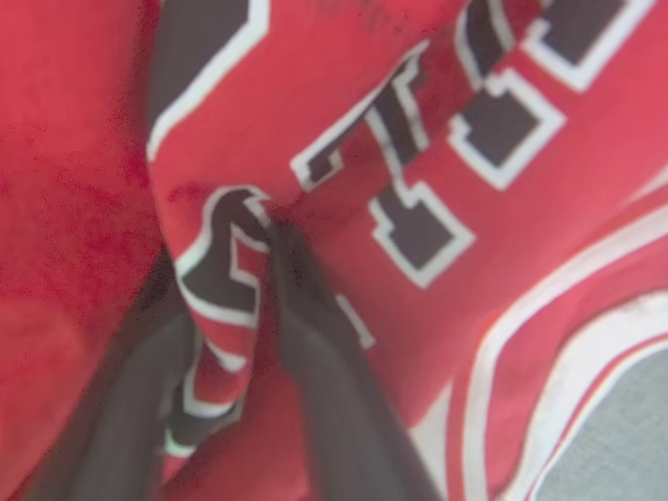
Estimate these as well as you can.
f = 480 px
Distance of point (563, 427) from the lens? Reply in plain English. Its depth is about 129 mm.
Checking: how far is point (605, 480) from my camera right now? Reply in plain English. Estimated at 153 mm.
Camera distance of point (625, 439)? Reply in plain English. 146 mm, roughly.
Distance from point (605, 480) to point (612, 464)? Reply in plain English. About 7 mm, straight-line.
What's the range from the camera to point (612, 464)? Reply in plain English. 150 mm.
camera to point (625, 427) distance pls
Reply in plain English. Roughly 143 mm.
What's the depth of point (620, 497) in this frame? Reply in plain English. About 162 mm.
